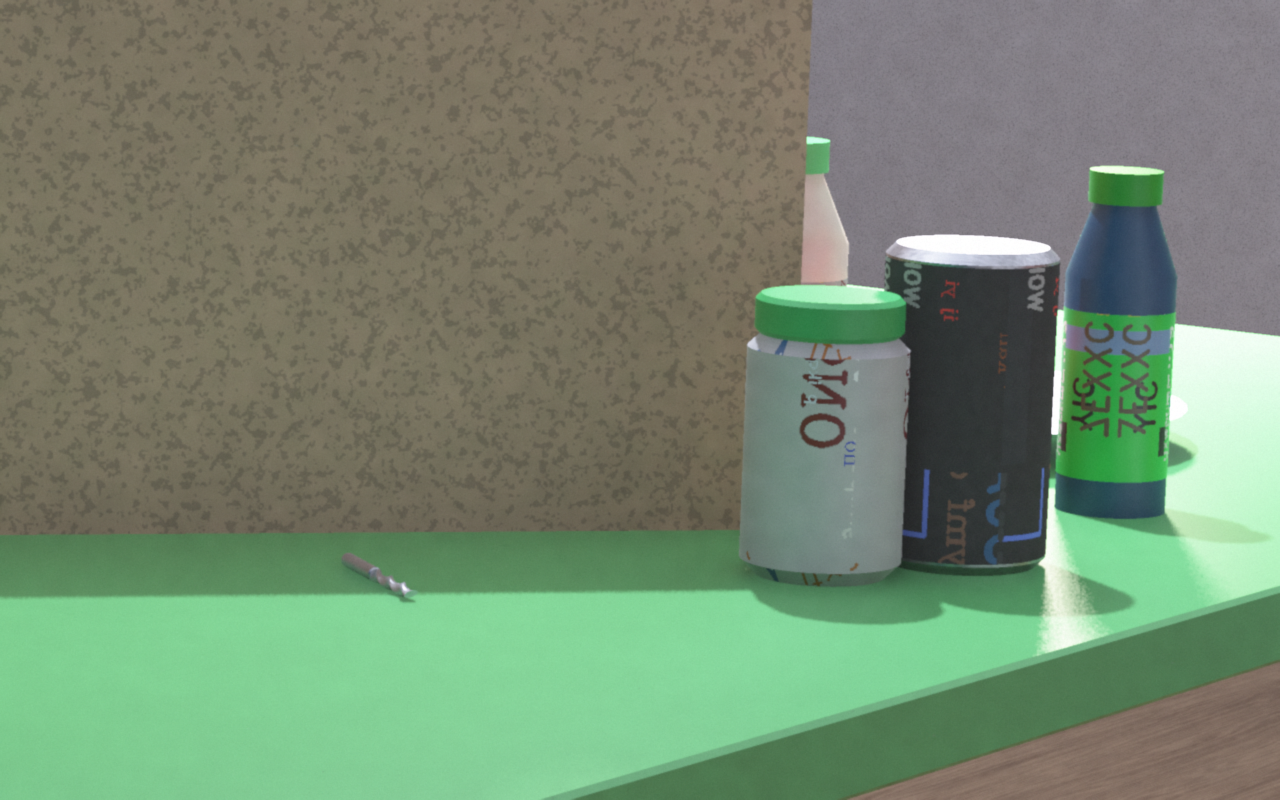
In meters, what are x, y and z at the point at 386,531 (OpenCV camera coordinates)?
(-0.098, 0.051, 1.779)

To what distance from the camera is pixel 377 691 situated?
58.87 inches

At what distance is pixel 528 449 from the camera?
1.787 meters

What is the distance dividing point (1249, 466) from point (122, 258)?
542mm

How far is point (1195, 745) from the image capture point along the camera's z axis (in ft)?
16.584

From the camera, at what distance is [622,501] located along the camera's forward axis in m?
1.799

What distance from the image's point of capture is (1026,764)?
16.188 feet

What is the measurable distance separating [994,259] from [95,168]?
33.9 cm

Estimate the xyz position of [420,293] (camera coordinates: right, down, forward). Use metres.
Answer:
(-0.084, -0.041, 1.768)

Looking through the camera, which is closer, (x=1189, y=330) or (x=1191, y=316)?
(x=1189, y=330)

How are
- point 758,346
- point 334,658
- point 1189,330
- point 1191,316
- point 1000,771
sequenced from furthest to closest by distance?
point 1191,316, point 1000,771, point 1189,330, point 758,346, point 334,658

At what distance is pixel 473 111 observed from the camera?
69.36 inches

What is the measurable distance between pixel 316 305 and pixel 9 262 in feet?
0.387

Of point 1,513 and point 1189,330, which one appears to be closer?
point 1,513

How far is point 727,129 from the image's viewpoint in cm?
178.6

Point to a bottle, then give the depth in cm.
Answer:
(1117, 353), 185.7 cm

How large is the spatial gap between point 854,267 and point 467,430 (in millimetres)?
5048

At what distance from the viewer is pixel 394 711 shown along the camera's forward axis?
1467 mm
